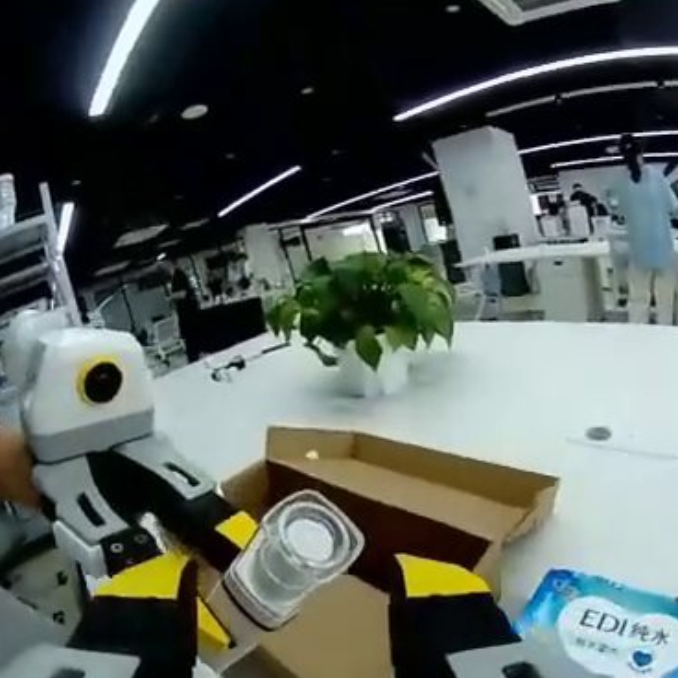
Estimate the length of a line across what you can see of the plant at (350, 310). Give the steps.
Physical size ≈ 36.6 cm
Edges: (266, 310), (452, 310)
Apparent size = 452 - 266 = 186 px
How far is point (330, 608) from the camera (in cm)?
31.6
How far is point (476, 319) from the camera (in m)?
2.47
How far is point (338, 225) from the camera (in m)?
5.86
